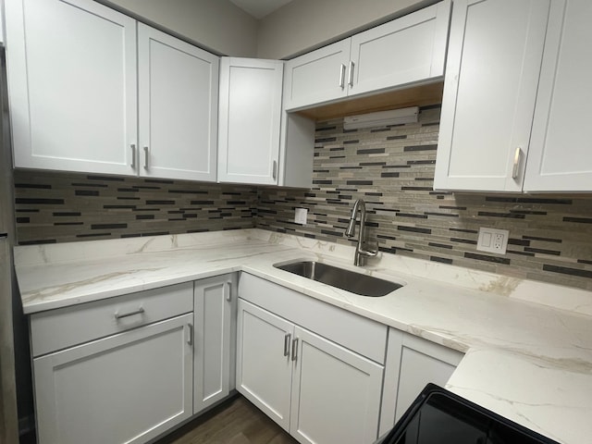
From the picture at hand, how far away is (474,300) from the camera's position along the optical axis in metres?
1.15

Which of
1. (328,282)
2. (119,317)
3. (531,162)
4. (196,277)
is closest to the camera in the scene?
(531,162)

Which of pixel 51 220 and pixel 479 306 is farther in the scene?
pixel 51 220

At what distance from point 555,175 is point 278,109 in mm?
1379

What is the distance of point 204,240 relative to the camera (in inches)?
79.0

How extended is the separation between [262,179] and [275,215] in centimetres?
51

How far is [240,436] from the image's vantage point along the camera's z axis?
144cm

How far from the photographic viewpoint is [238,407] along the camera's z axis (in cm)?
163

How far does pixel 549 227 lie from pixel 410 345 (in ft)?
2.62

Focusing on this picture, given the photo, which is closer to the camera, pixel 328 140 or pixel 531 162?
pixel 531 162

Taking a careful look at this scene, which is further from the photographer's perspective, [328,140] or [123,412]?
[328,140]

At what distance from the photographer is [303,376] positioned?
1.26 meters

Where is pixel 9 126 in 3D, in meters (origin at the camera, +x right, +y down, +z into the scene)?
(-1.12, -0.38, 1.07)

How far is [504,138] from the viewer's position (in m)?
0.98

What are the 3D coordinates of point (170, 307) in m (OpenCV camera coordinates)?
(-0.59, 0.40, 1.27)

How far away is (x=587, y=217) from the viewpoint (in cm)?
104

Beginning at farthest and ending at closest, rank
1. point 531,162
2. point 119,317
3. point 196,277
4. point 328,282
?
point 328,282
point 196,277
point 119,317
point 531,162

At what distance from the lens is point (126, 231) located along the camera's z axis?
5.35ft

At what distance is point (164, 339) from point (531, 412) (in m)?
1.32

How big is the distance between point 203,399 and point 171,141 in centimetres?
141

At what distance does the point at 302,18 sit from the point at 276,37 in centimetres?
21

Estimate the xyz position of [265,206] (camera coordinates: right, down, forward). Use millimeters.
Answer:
(-253, -128, 2289)

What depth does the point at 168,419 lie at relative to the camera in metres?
1.33
